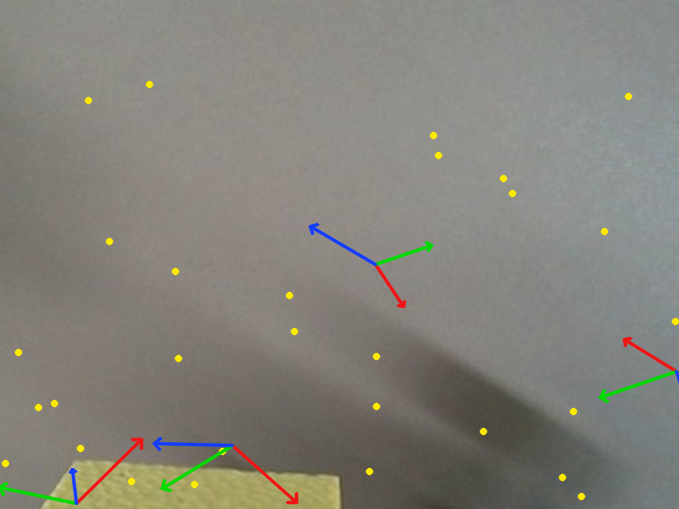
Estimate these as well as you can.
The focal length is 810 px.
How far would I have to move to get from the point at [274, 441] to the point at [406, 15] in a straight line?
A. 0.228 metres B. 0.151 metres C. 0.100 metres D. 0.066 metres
A
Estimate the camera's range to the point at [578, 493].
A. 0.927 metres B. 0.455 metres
B
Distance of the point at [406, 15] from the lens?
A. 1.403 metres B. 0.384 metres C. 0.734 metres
B
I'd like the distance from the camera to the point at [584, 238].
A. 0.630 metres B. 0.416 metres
B
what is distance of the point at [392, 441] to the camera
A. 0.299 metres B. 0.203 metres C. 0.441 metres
C
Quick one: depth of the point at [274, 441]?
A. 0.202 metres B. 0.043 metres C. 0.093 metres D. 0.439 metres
D
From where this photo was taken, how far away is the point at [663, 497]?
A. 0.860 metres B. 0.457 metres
B
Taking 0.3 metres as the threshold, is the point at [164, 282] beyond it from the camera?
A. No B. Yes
B
